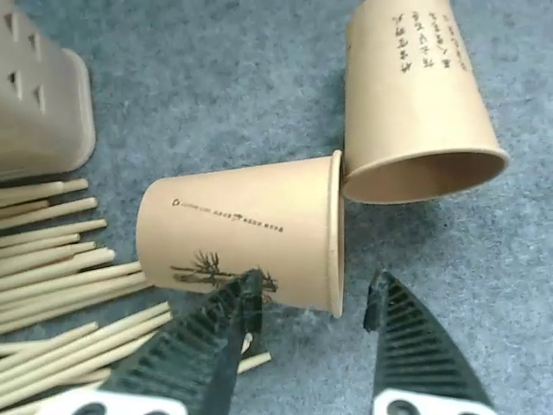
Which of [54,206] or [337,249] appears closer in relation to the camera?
[337,249]

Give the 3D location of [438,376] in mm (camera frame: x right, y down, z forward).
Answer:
(32, 36, 83)

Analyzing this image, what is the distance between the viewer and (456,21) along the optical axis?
23.1 centimetres

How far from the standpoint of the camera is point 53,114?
0.190 m

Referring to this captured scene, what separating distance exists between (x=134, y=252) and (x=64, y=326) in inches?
2.15

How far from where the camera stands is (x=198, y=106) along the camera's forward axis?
0.742 feet

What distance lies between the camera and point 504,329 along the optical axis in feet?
0.688

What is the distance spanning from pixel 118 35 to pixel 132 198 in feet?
0.324

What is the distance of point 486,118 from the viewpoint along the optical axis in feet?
0.524

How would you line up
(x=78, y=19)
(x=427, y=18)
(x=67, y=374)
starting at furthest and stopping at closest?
(x=78, y=19)
(x=67, y=374)
(x=427, y=18)

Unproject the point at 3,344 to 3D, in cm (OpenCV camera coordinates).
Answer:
(-15.1, 7.3, 20.7)

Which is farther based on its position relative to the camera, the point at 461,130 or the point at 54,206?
the point at 54,206

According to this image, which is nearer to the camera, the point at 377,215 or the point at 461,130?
the point at 461,130

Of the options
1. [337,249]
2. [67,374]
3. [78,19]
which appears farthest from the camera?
[78,19]

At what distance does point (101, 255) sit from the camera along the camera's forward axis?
0.689 ft

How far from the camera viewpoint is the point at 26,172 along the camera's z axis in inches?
8.55

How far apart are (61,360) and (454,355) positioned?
0.196 meters

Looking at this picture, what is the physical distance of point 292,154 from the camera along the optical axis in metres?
0.222

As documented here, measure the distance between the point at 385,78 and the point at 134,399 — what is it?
14.9 cm

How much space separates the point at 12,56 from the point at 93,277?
0.367 ft

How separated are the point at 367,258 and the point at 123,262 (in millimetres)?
135

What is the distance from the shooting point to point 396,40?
171 mm

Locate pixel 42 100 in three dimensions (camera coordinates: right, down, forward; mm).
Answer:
(-114, -50, 182)
